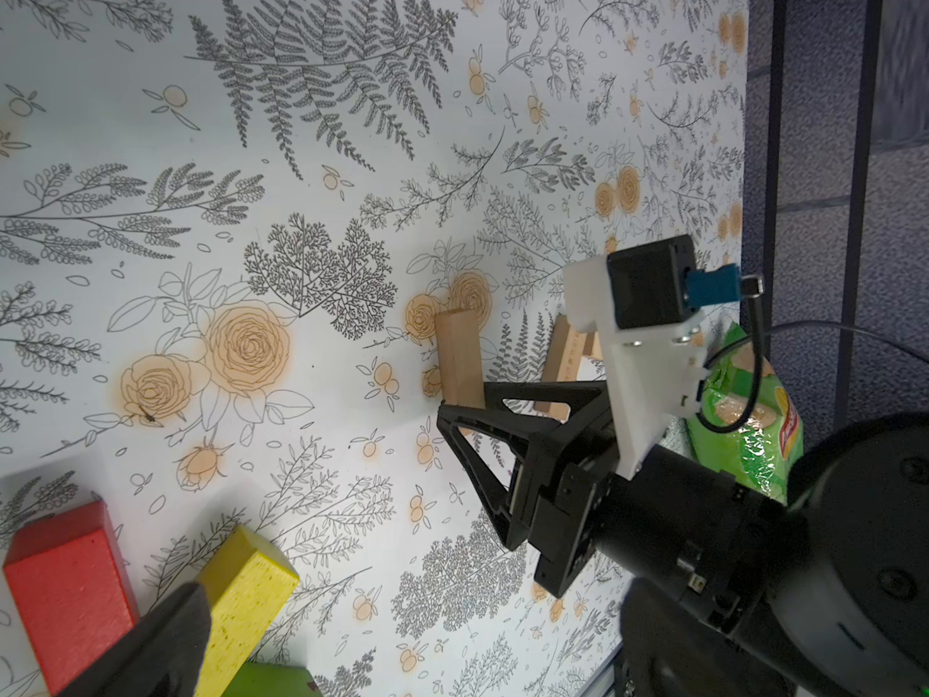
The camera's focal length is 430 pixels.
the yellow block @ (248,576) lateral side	left
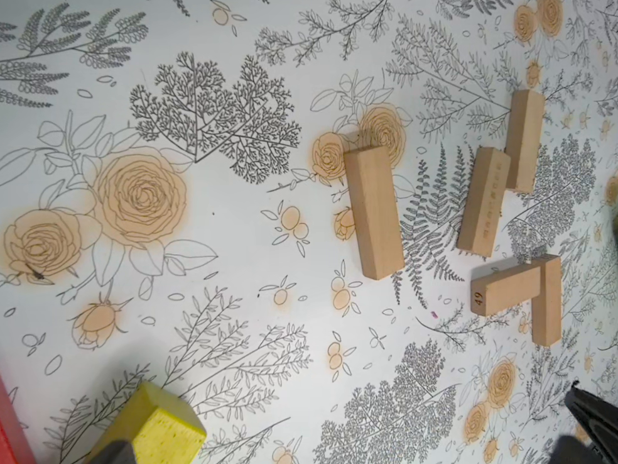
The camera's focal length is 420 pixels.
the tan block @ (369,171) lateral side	right
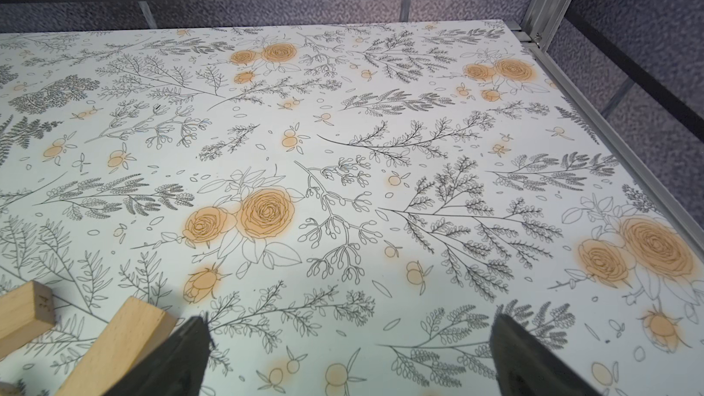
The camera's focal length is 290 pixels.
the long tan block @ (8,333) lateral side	left
